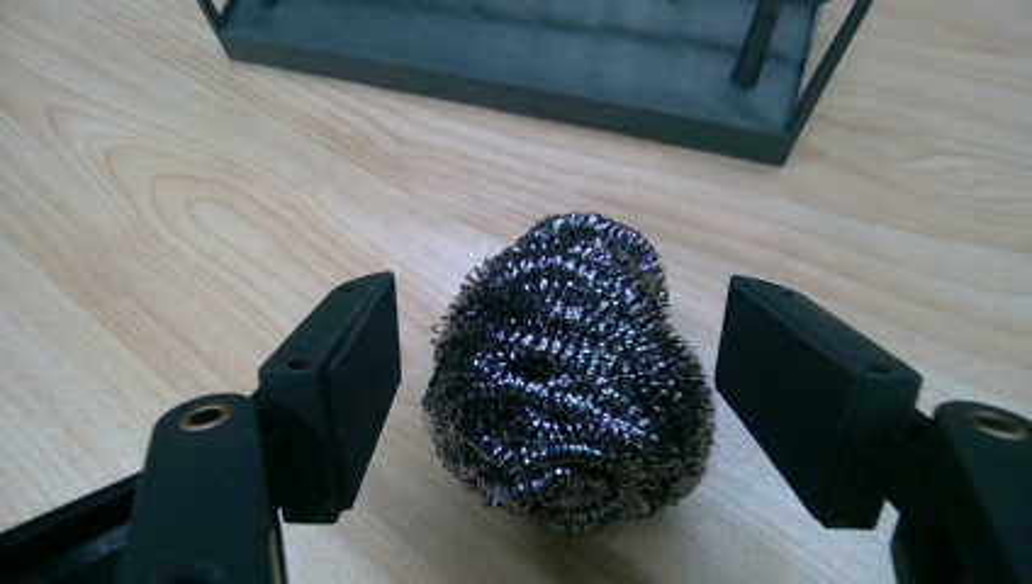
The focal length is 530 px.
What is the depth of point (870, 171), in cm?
17.4
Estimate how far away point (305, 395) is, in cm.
6.4
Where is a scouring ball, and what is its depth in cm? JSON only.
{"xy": [568, 405], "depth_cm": 8.7}
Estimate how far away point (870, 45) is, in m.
0.210
